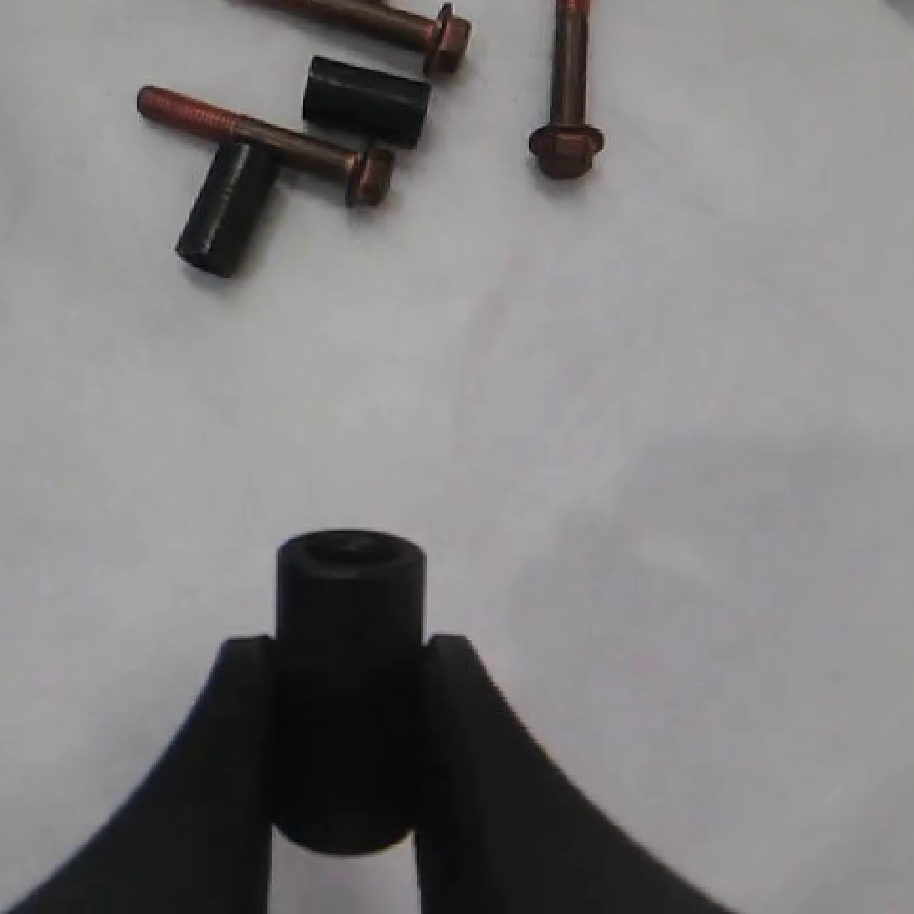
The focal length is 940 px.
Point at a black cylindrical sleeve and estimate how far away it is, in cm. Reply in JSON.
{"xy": [349, 593], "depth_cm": 10.4}
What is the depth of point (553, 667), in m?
0.255
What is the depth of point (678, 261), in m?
0.268
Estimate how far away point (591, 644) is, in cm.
25.6
